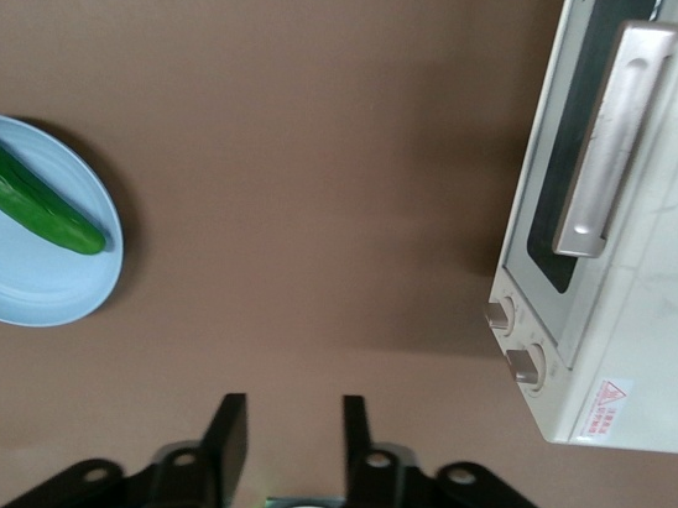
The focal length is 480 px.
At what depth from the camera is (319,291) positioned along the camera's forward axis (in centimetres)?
52.5

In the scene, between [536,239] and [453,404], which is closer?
[536,239]

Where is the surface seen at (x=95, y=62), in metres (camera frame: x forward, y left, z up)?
(0.419, 0.218, 0.172)

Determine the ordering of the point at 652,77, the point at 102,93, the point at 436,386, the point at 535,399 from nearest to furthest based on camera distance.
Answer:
the point at 652,77 < the point at 535,399 < the point at 102,93 < the point at 436,386

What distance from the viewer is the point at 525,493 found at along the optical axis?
0.674m

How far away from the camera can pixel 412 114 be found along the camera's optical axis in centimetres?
44.3

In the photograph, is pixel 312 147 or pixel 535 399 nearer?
pixel 535 399

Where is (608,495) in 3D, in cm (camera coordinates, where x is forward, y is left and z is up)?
(67.6, -37.9, -34.1)

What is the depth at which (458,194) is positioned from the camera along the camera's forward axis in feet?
1.568

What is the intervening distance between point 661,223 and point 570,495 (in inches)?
22.09

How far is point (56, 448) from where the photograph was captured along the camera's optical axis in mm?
625

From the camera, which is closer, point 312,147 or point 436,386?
point 312,147

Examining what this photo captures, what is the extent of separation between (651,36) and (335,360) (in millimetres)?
433

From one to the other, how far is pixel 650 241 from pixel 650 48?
105 millimetres

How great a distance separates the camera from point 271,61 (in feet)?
1.383

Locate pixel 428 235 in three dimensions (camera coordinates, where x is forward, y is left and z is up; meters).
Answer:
(0.497, -0.093, 0.019)

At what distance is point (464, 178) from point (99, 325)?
0.434 metres

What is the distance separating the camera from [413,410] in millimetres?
603

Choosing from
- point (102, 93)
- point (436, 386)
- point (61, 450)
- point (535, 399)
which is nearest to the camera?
point (535, 399)

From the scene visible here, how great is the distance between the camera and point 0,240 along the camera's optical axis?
48.7cm

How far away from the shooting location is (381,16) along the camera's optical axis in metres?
0.408

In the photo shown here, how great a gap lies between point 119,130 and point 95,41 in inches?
3.09

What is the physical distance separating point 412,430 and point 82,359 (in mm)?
418
